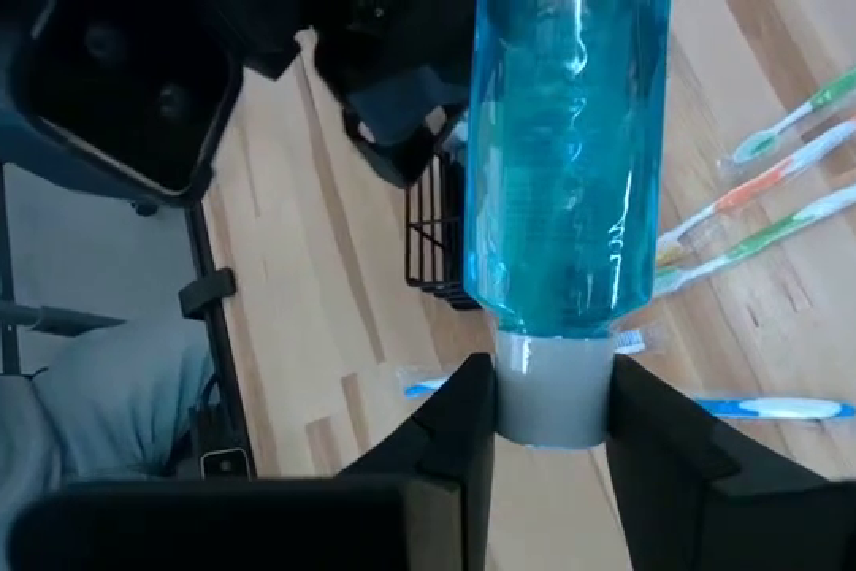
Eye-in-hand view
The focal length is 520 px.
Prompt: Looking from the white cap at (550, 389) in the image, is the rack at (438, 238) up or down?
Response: up

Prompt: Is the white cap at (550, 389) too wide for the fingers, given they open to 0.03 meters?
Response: No

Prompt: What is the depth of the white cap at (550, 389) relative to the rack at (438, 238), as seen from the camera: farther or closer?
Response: closer

